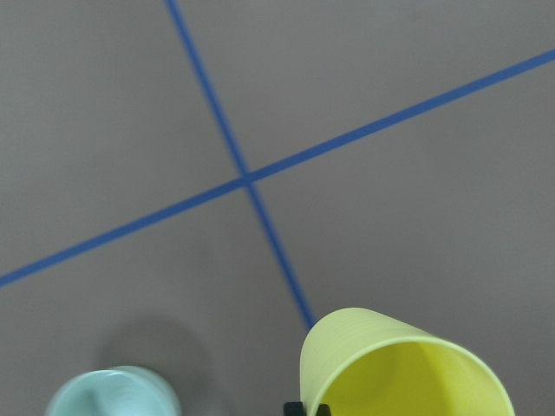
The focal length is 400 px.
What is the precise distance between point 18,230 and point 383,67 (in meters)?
0.400

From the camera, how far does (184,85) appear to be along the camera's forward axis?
1.327ft

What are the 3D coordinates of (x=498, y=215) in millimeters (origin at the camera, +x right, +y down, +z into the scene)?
(211, 5, 386)

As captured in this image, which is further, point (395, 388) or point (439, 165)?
point (439, 165)

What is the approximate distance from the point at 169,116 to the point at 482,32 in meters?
0.319

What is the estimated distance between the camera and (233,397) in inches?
15.43

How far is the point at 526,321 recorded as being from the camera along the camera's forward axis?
381 millimetres

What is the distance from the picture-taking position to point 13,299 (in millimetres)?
405

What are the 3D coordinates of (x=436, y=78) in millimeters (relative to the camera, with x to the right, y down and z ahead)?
(155, -129, 393)

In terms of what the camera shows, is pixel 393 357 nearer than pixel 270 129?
Yes

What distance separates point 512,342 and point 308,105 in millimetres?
300

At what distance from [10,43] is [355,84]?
1.171 feet

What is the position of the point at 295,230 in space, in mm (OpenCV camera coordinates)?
(17, 19, 395)

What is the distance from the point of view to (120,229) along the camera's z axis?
0.402 meters

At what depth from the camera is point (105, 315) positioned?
0.400m

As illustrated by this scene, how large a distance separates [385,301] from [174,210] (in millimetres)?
224

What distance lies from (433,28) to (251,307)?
326 millimetres

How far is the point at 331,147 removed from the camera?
0.395 m

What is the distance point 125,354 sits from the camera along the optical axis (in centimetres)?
39.8

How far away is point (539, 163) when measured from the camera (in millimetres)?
385

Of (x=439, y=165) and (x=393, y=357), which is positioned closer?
(x=393, y=357)
